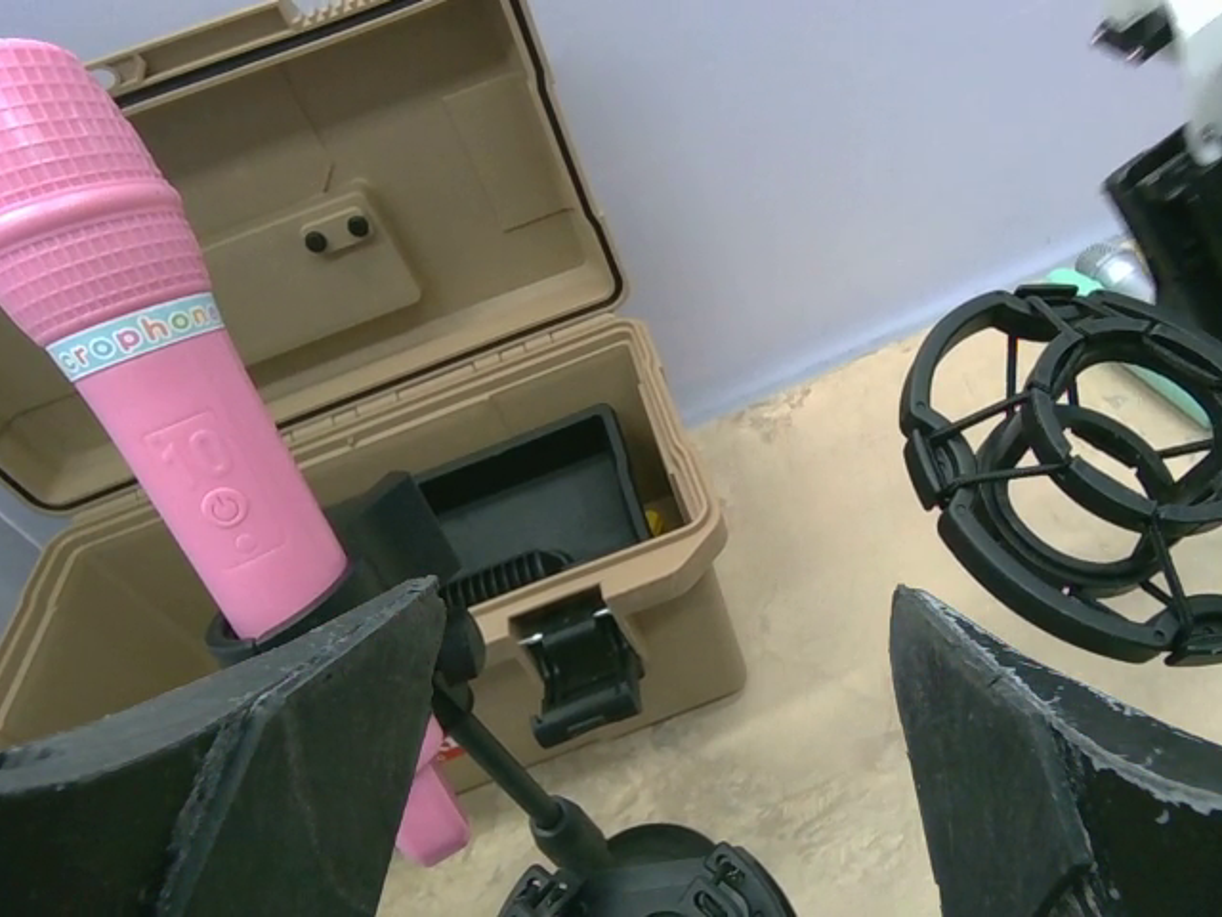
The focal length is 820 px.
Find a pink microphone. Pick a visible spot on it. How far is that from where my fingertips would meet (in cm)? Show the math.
Where the fingertips would meet: at (667, 601), depth ≈ 14.8 cm
Pink microphone: at (54, 199), depth ≈ 17.5 cm
Forward = object depth - fingertip depth = 17.5 - 14.8 = 2.7 cm
Right of the fingertips ≈ -13.4 cm
Down from the fingertips ≈ -8.2 cm
Distance = sqrt(forward^2 + right^2 + down^2) = sqrt(2.7^2 + (-13.4)^2 + (-8.2)^2) = 15.9 cm
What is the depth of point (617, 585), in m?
0.410
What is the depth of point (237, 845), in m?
0.081
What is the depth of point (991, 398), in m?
0.684
